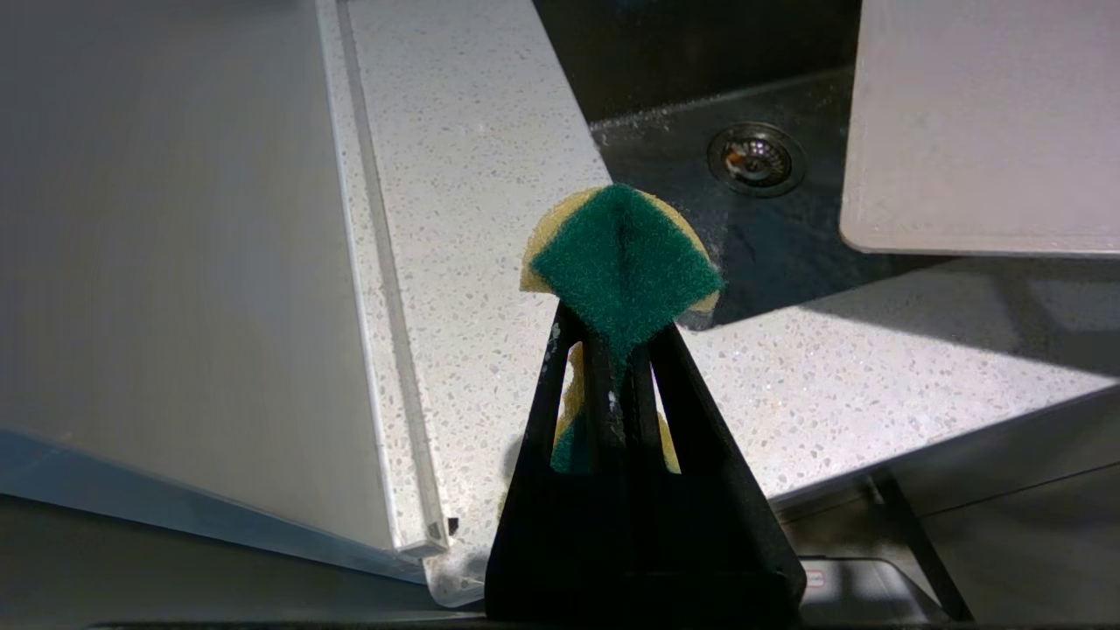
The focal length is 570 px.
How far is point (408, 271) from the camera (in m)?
0.36
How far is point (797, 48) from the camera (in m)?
0.71
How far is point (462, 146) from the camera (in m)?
0.41
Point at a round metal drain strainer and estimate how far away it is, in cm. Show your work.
Location: (756, 158)
Endpoints: (708, 147), (804, 171)
Size in the image = √((804 − 708)² + (171 − 147)²) = 99 px
Real size ≈ 11.9 cm
Distance from the camera = focal length × real size ÷ size in the image = 570 × 11.9 ÷ 99 = 68.5 cm
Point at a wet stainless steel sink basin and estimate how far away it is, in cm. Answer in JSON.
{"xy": [710, 80], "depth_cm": 70.9}
